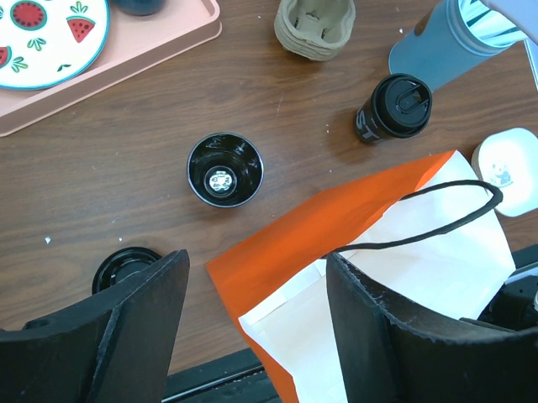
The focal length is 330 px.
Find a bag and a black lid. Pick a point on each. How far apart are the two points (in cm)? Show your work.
Bag: pixel (287, 315), depth ≈ 21.0 cm
Black lid: pixel (129, 260), depth ≈ 41.1 cm
Gap across the image ≈ 19.0 cm
Depth gap = 41.1 - 21.0 = 20.1 cm
Straight-line distance = sqrt(gap across the image^2 + depth gap^2) = sqrt(19.0^2 + 20.1^2) = 27.7 cm
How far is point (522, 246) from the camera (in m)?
0.59
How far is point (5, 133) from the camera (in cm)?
41.8
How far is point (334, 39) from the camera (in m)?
0.47
